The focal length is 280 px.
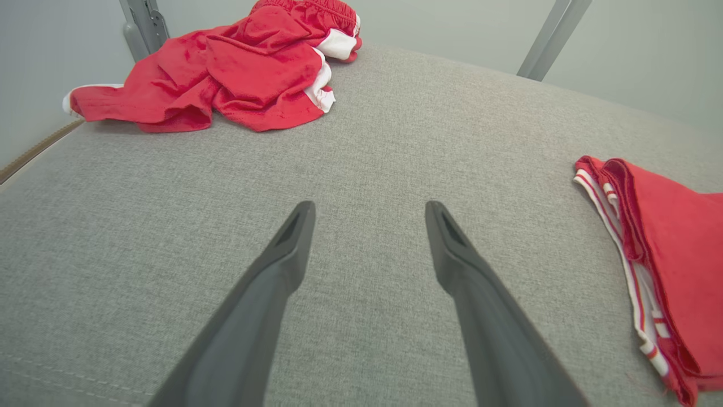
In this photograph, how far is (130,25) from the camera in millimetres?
600

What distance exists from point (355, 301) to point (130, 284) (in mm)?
128

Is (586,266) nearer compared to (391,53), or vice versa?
(586,266)

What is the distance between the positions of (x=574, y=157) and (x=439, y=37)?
0.537 meters

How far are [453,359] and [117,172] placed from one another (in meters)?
0.254

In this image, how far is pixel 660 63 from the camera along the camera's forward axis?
2.097ft

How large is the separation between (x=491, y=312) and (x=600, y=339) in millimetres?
172

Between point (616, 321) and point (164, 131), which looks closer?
point (616, 321)

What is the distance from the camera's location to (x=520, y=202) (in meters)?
0.221

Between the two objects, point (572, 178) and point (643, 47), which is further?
point (643, 47)

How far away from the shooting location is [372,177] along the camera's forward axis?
0.709 ft

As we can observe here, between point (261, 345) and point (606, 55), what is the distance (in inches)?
37.03

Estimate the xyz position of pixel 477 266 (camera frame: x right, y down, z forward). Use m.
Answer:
(0.032, 0.020, 0.075)

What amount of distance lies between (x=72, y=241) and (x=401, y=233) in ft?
0.677

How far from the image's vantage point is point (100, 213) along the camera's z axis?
0.562 ft

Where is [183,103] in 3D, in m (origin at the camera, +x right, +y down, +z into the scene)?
(-0.137, -0.070, 0.210)

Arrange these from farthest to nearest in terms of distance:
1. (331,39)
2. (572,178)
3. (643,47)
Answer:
(643,47), (331,39), (572,178)

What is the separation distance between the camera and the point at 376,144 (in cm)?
24.1

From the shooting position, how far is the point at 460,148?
25.3 centimetres

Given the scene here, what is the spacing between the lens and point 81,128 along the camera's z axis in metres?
0.226

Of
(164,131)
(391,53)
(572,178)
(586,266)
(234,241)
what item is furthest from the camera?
(391,53)

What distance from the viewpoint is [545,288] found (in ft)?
0.593

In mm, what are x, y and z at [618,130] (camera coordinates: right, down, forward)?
(323, -79, 334)
